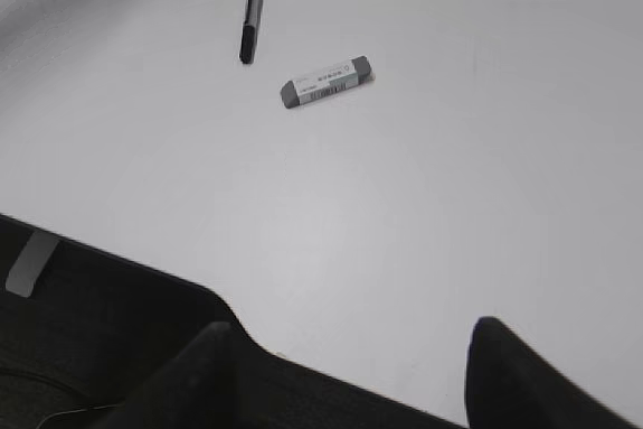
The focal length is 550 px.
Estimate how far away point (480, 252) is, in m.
0.337
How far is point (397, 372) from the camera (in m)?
0.315
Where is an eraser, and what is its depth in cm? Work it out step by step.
Location: (325, 81)
Endpoints: (280, 98), (370, 66)
Apparent size = sqrt((370 - 280)^2 + (98 - 66)^2) = 96 px
True size ≈ 6.5 cm
Distance = focal length * true size / apparent size = 550 * 6.5 / 96 = 37.2 cm
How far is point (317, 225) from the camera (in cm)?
34.9
